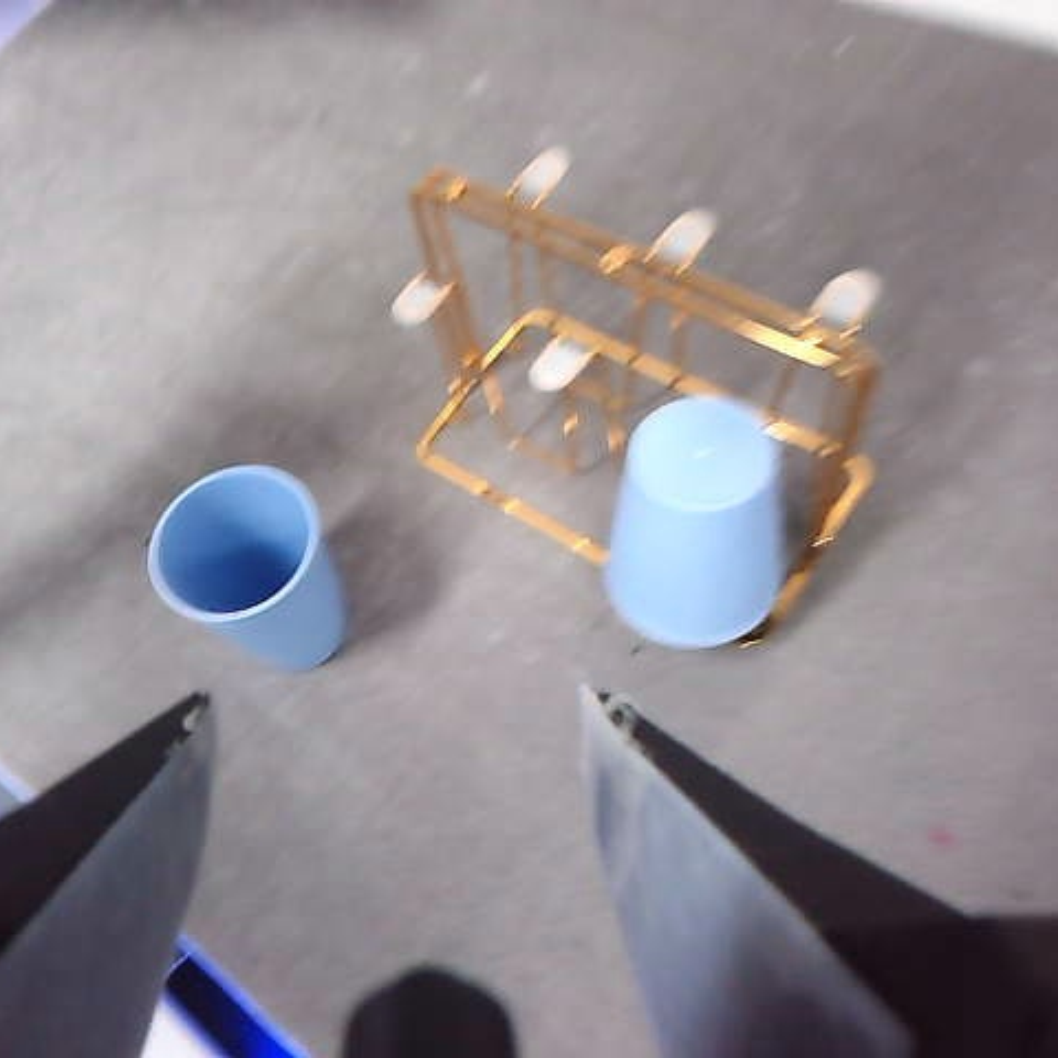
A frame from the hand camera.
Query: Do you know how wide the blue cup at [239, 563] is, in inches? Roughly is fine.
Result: 4 in wide.
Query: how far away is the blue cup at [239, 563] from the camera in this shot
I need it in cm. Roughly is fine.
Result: Maybe 55 cm.
